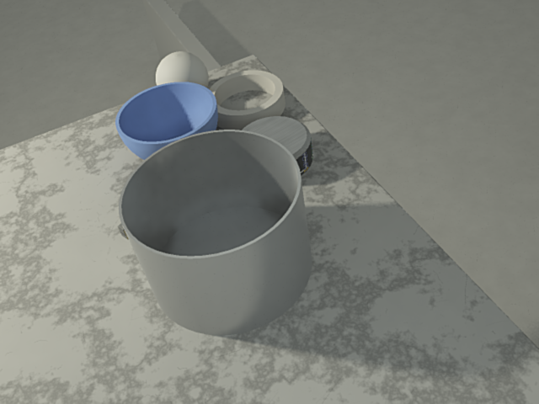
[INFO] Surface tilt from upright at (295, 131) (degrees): 90
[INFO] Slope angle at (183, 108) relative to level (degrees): 62
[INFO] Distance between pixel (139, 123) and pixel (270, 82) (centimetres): 17
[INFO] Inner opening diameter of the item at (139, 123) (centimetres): 11
